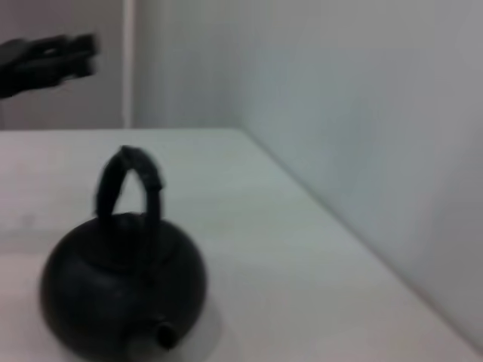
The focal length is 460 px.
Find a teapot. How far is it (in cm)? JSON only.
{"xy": [120, 278], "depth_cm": 30.8}
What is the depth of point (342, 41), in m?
0.555
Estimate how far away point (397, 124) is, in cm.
48.7
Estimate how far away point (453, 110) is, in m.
0.423
